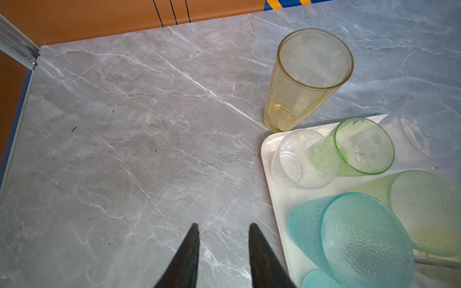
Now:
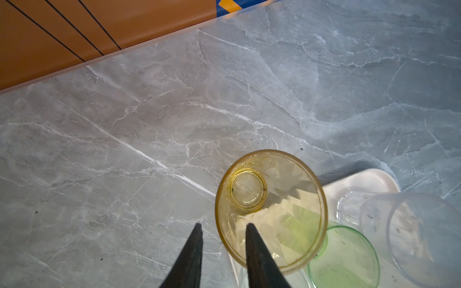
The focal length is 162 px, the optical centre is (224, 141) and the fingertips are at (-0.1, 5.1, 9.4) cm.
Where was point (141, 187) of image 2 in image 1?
[195, 106]
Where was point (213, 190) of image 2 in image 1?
[251, 116]
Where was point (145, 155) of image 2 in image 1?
[201, 85]
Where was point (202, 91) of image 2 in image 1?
[249, 50]
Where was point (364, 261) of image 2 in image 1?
[379, 140]
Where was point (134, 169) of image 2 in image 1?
[191, 93]
